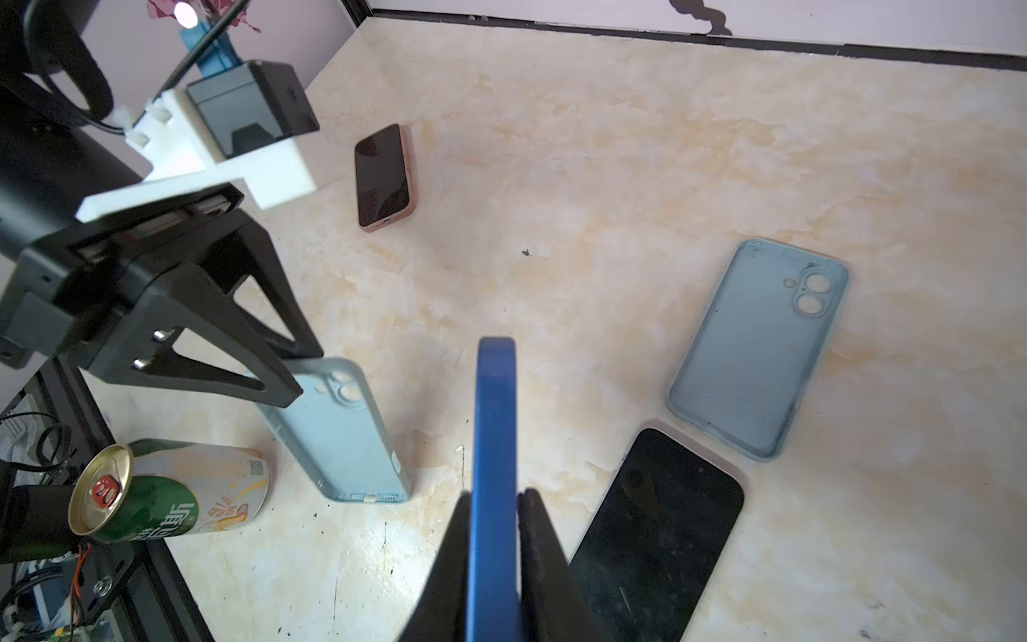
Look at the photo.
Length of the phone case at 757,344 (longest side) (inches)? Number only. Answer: 6.0
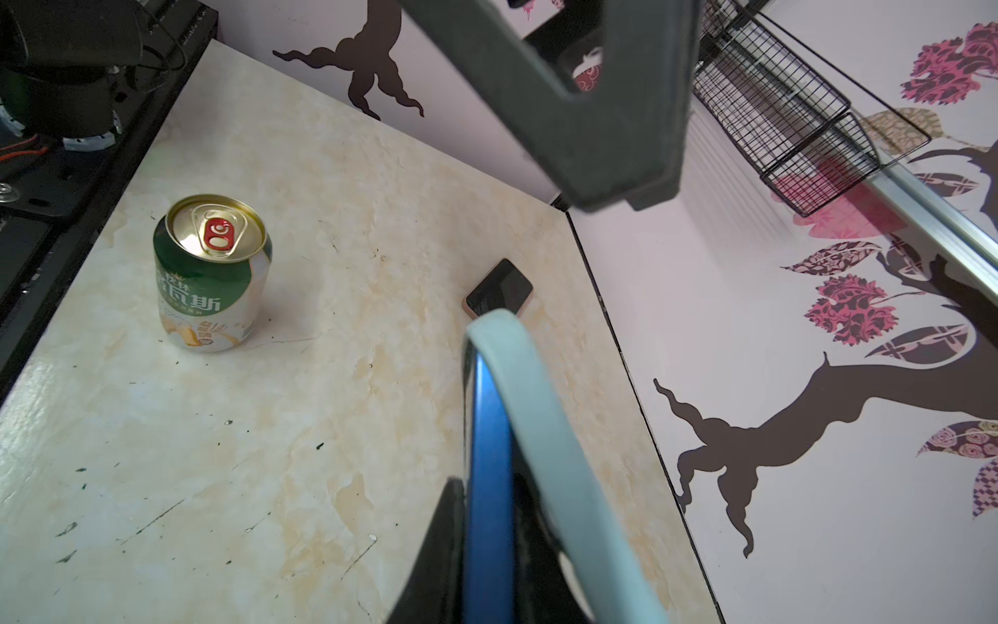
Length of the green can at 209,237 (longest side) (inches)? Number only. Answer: 4.6
